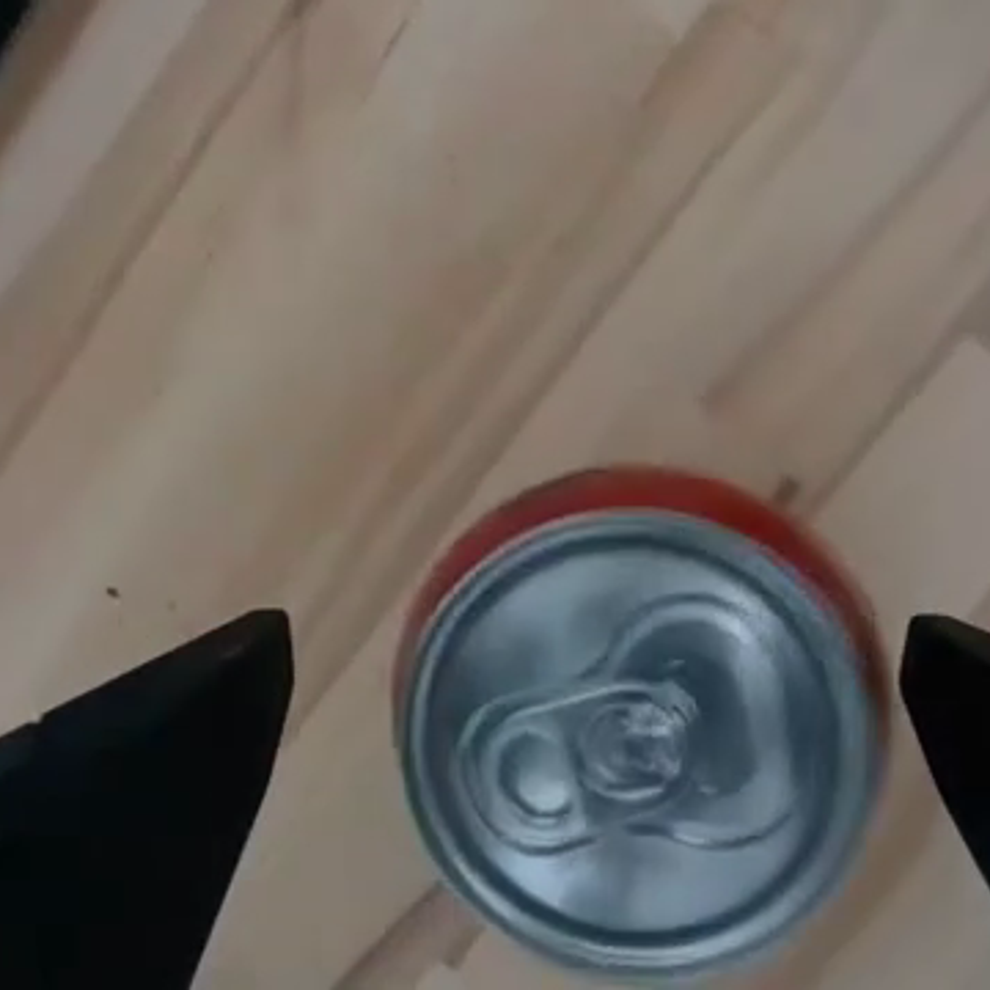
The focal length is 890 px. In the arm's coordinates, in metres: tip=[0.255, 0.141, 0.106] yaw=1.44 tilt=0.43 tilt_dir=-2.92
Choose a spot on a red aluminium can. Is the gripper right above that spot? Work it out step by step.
Red aluminium can: pixel (639, 675)
Going straight down, the gripper lands at: (608, 658)
Gap right in the picture ≈ 0.004 m
Gap up in the picture ≈ 0.000 m
Picture right, in the arm's axes = (cos(yaw), sin(yaw)) = (cos(1.44), sin(1.44)) = (0.130, 0.991)
Picture up, in the arm's axes = (-sin(yaw), cos(yaw)) = (-0.991, 0.130)
Move = gap right · picture right + gap up · picture up = 0.004 · (0.130, 0.991) + 0.000 · (-0.991, 0.130) = (0.001, 0.004) m
Target = tip + move = (0.255, 0.141) + (0.001, 0.004) = (0.256, 0.145) m
Distance to move = √(0.001² + 0.004²) = 0.004 m
Lined up (within 0.02 m)? 0.004 < 0.02, so yes
